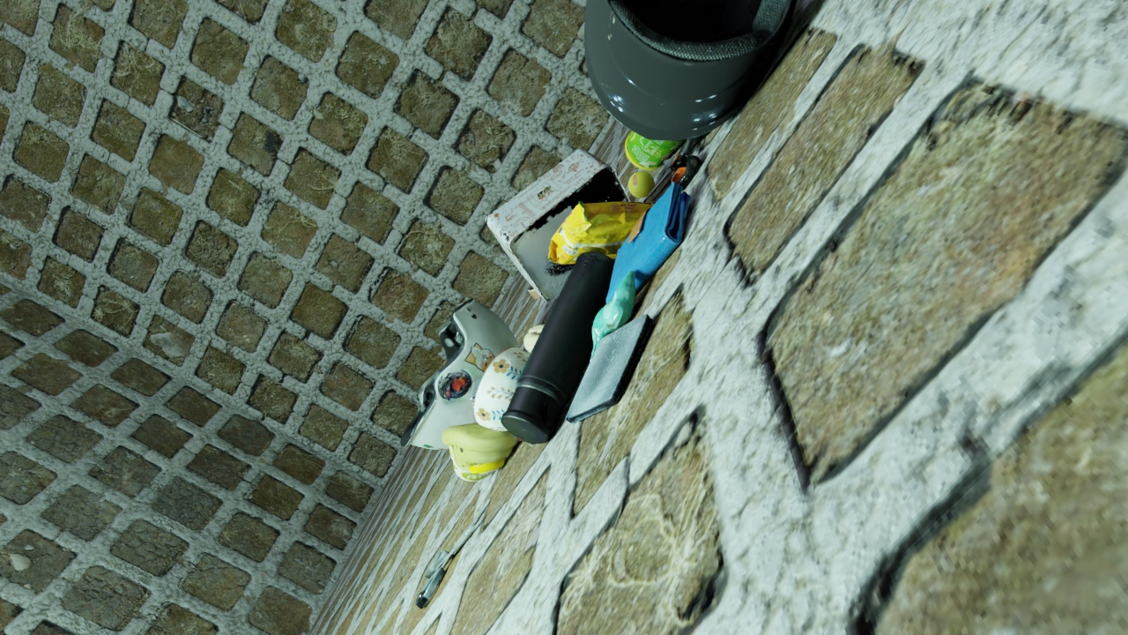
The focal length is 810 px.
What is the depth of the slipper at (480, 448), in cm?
114.8
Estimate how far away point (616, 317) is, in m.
0.887
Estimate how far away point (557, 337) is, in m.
0.949
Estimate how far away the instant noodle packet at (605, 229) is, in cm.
103.4
